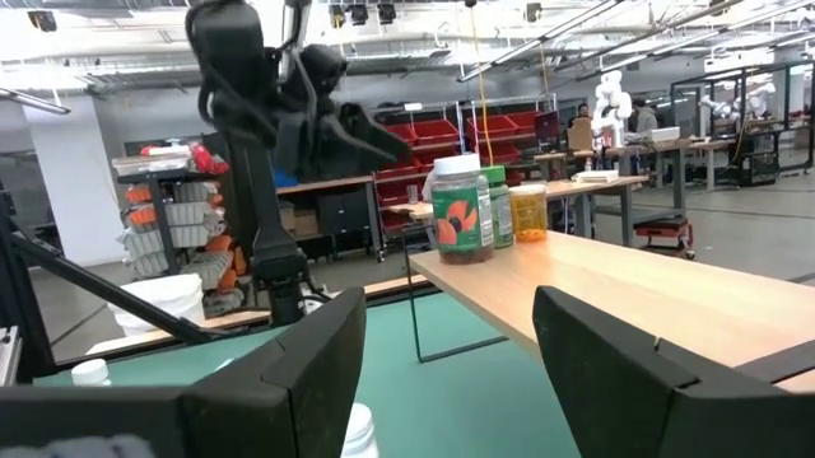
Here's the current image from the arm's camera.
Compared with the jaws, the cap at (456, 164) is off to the right.
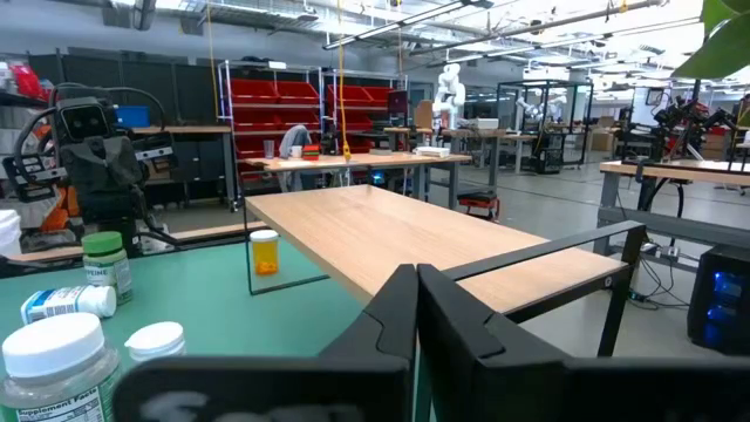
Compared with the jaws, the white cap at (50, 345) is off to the left.
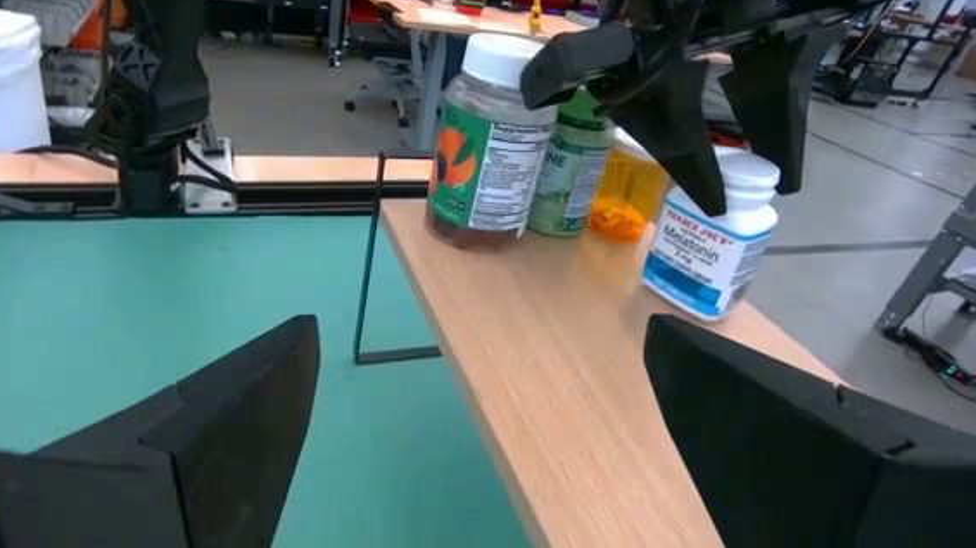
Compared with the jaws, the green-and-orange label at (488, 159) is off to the right.
